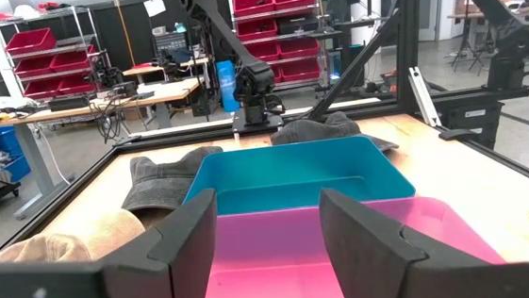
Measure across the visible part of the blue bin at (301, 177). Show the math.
Real size ~ 27.0 cm
Edges: (191, 185), (393, 165)
Apparent size = sqrt((393 - 191)**2 + (185 - 165)**2) = 203 px
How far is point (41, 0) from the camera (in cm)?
409.1
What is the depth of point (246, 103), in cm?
75.6
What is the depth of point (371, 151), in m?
0.448
